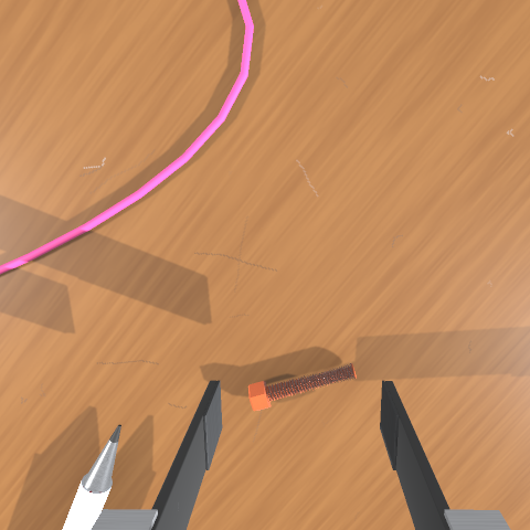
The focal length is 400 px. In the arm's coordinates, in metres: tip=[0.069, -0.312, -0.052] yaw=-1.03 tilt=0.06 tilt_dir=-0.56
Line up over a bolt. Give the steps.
Bolt: at (287, 388)
Going straight down, the gripper lands at: (297, 366)
Offset right in the picture ≈ -0.005 m
Offset up in the picture ≈ -0.008 m
Picture right, in the arm's axes = (cos(yaw), sin(yaw)) = (cos(-1.03), sin(-1.03)) = (0.515, -0.857)
Picture up, in the arm's axes = (-sin(yaw), cos(yaw)) = (0.857, 0.515)
Move = offset right · picture right + offset up · picture up = -0.005 · (0.515, -0.857) + (-0.008) · (0.857, 0.515) = (-0.009, 0.000) m
Target = tip + move = (0.069, -0.312) + (-0.009, 0.000) = (0.060, -0.312) m
Length of the move = √((-0.009)² + 0.000²) = 0.009 m
Lined up before moving (within 0.02 m)? 0.009 < 0.02, so yes
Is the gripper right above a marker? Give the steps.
Marker: at (94, 488)
Going straight down, the gripper lands at: (297, 366)
Offset right in the picture ≈ -0.098 m
Offset up in the picture ≈ -0.054 m
Picture right, in the arm's axes = (cos(yaw), sin(yaw)) = (cos(-1.03), sin(-1.03)) = (0.515, -0.857)
Picture up, in the arm's axes = (-sin(yaw), cos(yaw)) = (0.857, 0.515)
Move = offset right · picture right + offset up · picture up = -0.098 · (0.515, -0.857) + (-0.054) · (0.857, 0.515) = (-0.097, 0.056) m
Target = tip + move = (0.069, -0.312) + (-0.097, 0.056) = (-0.028, -0.256) m
Length of the move = √((-0.097)² + 0.056²) = 0.112 m
Lined up (within 0.02 m)? 0.112 ≥ 0.02, so no
